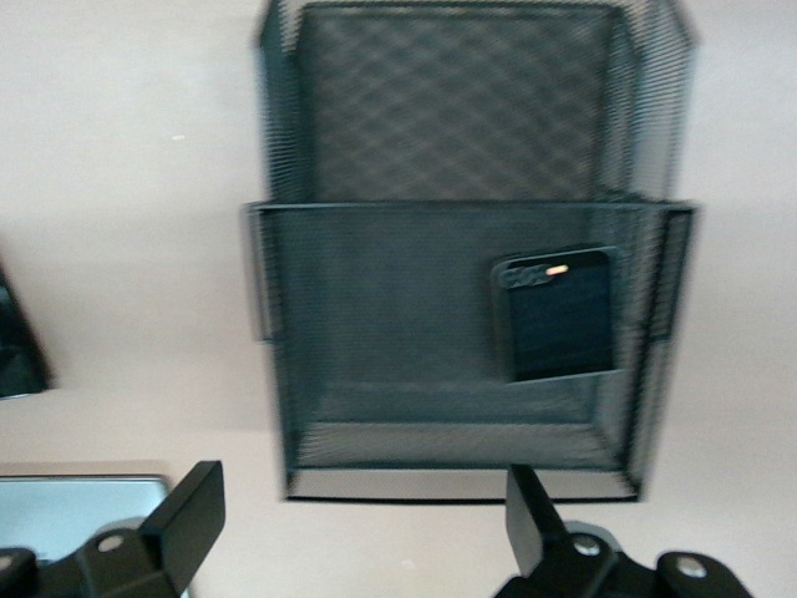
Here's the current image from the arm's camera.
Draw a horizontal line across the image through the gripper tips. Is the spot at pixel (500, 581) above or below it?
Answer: below
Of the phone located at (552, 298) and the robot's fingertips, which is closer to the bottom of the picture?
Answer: the robot's fingertips
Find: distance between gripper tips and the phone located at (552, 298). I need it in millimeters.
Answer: 174 mm
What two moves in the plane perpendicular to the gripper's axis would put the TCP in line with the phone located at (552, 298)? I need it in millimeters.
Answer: 103 mm right; 46 mm up
